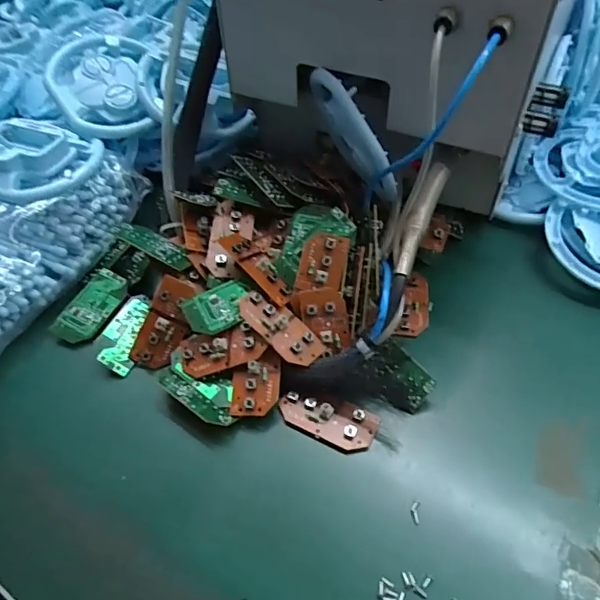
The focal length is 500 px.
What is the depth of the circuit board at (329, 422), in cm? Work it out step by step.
Endpoints: (281, 397), (373, 441)
True size: about 6.2 cm
Apparent size = sqrt((373 - 281)^2 + (441 - 397)^2) = 102 px
Depth = focal length * true size / apparent size = 500 * 6.2 / 102 = 30.4 cm
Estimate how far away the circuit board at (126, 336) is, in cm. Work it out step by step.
Endpoints: (139, 295), (117, 376)
True size: about 5.8 cm
Apparent size = sqrt((139 - 117)^2 + (376 - 295)^2) = 84 px
Depth = focal length * true size / apparent size = 500 * 5.8 / 84 = 34.5 cm
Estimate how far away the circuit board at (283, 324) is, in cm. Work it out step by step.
Endpoints: (245, 294), (314, 361)
True size: about 6.1 cm
Apparent size = sqrt((314 - 245)^2 + (361 - 294)^2) = 96 px
Depth = focal length * true size / apparent size = 500 * 6.1 / 96 = 31.8 cm
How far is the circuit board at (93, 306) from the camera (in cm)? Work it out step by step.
Endpoints: (119, 275), (63, 341)
True size: about 6.3 cm
Apparent size = sqrt((119 - 63)^2 + (341 - 275)^2) = 87 px
Depth = focal length * true size / apparent size = 500 * 6.3 / 87 = 36.2 cm
